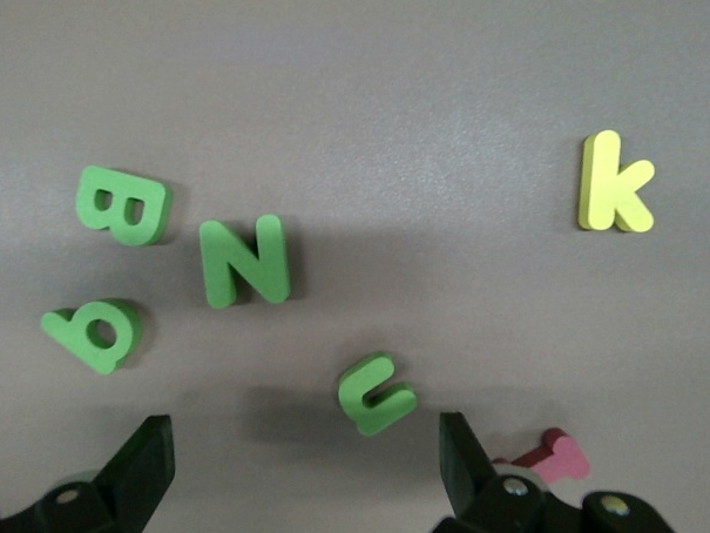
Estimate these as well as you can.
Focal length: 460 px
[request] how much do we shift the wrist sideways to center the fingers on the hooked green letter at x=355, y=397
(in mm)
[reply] Right 17 mm.
